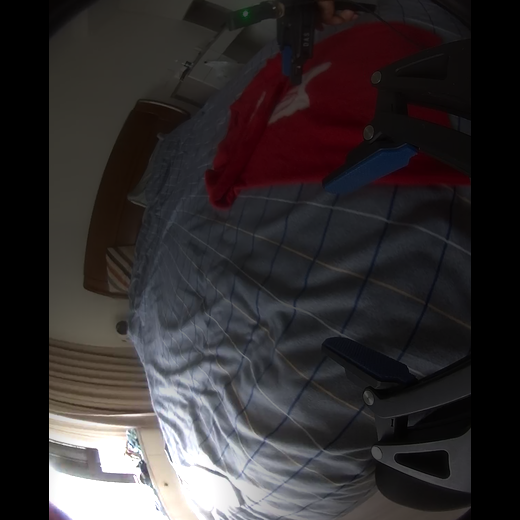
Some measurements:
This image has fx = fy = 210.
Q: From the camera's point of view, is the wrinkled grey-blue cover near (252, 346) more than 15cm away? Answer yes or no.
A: Yes.
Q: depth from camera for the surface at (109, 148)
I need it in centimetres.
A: Approximately 129.5cm.
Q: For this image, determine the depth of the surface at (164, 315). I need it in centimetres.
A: Approximately 53.3cm.
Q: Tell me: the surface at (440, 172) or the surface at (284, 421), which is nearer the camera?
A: The surface at (440, 172).
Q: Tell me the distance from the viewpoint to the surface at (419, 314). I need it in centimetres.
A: Approximately 11.2cm.
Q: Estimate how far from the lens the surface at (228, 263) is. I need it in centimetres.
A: Approximately 29.8cm.
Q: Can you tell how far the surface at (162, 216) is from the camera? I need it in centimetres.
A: Approximately 102.7cm.
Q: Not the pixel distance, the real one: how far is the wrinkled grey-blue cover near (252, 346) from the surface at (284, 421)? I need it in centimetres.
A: Approximately 9.2cm.
